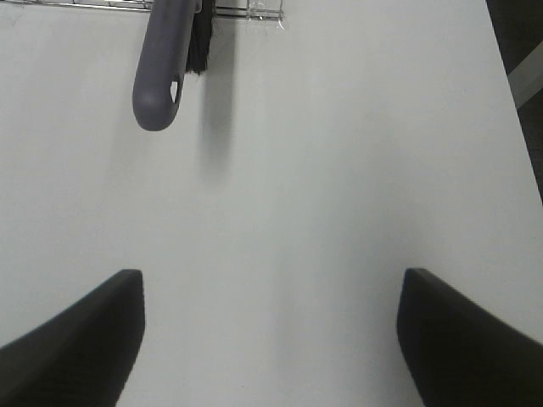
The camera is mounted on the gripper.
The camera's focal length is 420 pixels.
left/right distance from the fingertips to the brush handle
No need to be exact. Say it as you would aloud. Left sixty-six millimetres
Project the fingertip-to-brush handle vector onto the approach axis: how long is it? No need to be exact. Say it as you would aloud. One hundred ninety-five millimetres
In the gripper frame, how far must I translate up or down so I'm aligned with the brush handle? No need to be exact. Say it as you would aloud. Up fifty-seven millimetres
